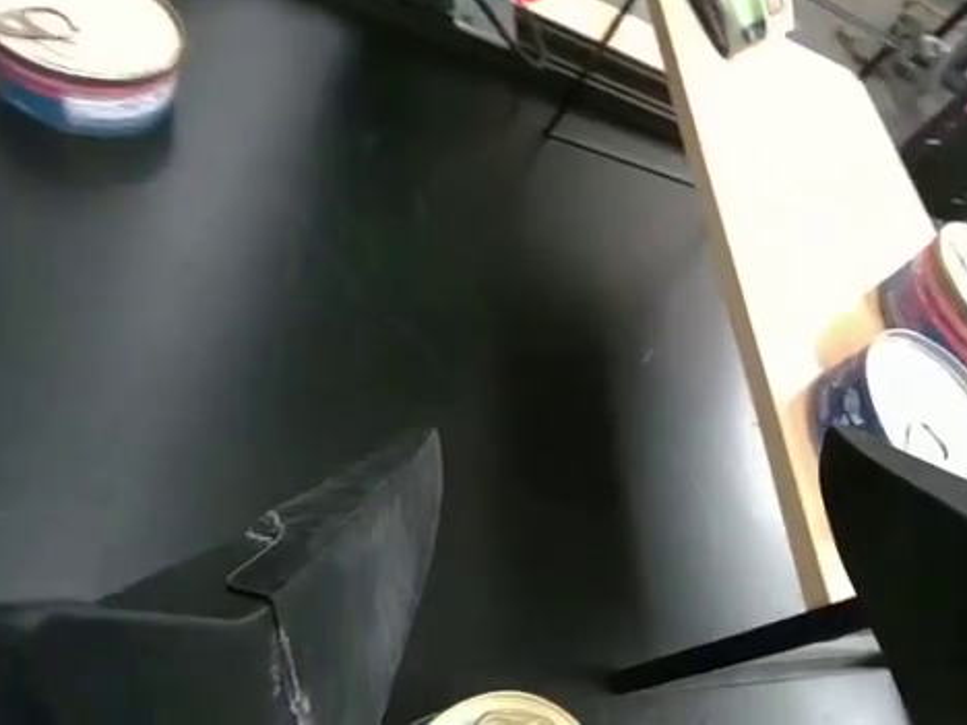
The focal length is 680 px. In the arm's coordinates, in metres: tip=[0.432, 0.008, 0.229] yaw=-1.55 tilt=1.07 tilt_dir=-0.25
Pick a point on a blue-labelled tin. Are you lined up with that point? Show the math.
Blue-labelled tin: pixel (901, 393)
Going straight down, the gripper lands at: (356, 694)
Error right in the picture ≈ 0.158 m
Error up in the picture ≈ 0.096 m
Picture right, in the arm's axes = (cos(yaw), sin(yaw)) = (cos(-1.55), sin(-1.55)) = (0.021, -1.000)
Picture up, in the arm's axes = (-sin(yaw), cos(yaw)) = (1.000, 0.021)
Move = error right * picture right + error up * picture up = 0.158 * (0.021, -1.000) + 0.096 * (1.000, 0.021) = (0.099, -0.156) m
Target = tip + move = (0.432, 0.008) + (0.099, -0.156) = (0.531, -0.148) m
Distance to move = sqrt(0.099^2 + (-0.156)^2) = 0.185 m
Lined up (within 0.02 m)? 0.185 >= 0.02, so no
